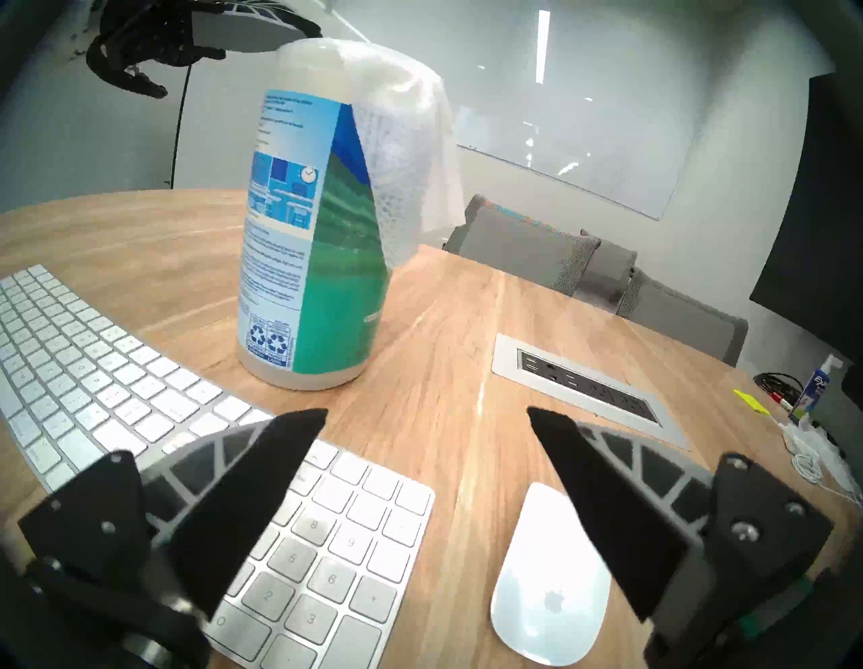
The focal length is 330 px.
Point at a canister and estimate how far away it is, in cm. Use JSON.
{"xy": [313, 243], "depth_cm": 18.4}
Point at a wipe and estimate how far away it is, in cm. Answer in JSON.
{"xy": [402, 154], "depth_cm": 16.4}
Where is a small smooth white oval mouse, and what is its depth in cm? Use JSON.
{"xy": [546, 594], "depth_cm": 13.4}
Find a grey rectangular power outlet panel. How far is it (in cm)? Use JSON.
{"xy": [588, 393], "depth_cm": 37.2}
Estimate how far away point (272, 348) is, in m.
0.21
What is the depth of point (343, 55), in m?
0.14
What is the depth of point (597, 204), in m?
2.26
